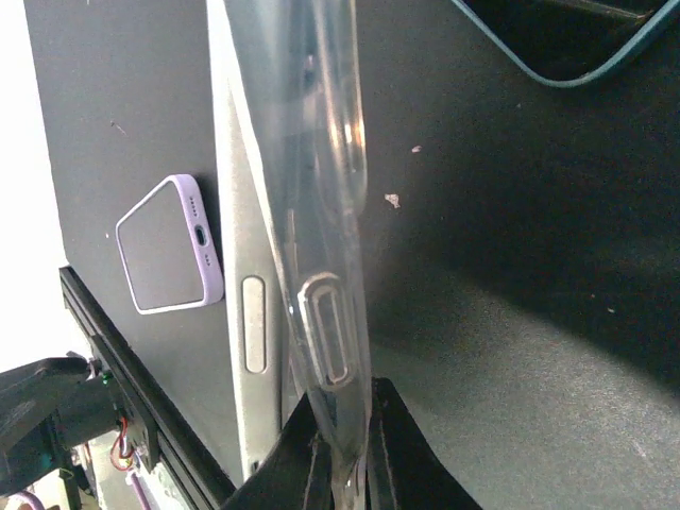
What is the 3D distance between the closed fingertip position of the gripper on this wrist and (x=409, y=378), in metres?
0.05

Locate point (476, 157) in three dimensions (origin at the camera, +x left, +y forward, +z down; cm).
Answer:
(-3.7, 11.0, -2.6)

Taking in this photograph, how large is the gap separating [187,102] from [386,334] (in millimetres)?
168

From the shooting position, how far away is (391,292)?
141 mm

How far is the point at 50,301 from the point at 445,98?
2.529 ft

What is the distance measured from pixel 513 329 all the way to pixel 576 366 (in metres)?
0.02

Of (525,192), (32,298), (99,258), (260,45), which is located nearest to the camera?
(260,45)

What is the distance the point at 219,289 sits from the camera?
0.23m

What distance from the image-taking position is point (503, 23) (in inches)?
3.73

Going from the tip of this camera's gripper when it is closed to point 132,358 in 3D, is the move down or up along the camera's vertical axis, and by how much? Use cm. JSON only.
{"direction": "down", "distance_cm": 7.4}

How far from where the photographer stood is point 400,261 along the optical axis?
0.446ft

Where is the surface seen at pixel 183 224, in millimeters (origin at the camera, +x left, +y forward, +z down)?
(84, 230, -18)

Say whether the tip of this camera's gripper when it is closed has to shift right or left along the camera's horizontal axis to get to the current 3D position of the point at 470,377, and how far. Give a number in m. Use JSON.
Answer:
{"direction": "right", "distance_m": 0.037}

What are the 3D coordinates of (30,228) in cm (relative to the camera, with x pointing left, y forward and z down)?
(47.1, 63.3, -4.2)

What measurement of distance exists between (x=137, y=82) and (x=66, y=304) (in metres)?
0.54

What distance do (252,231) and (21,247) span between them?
2.367 ft

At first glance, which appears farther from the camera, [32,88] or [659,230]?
[32,88]

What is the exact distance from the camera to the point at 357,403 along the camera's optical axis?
77 mm

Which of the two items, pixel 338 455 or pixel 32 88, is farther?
pixel 32 88

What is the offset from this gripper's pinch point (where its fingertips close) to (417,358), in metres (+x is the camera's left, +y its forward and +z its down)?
(-0.024, 0.043, 0.001)

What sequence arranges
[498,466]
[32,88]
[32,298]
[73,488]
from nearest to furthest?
1. [498,466]
2. [32,88]
3. [32,298]
4. [73,488]

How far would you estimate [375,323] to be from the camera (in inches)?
5.91

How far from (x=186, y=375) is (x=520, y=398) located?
10.30 inches

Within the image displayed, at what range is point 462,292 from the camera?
0.12m

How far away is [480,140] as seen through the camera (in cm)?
10.8

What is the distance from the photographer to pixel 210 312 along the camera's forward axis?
0.26 meters

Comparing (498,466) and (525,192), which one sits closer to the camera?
(525,192)
